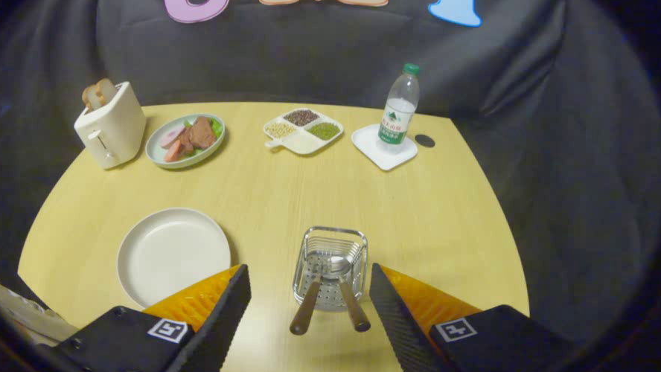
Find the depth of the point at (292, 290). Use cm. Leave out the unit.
32.4
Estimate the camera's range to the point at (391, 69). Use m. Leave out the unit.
0.649
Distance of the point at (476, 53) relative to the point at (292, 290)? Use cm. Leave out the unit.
84.5
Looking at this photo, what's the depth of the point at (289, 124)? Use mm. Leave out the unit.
587
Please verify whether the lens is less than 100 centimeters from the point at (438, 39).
yes
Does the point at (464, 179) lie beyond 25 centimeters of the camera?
yes
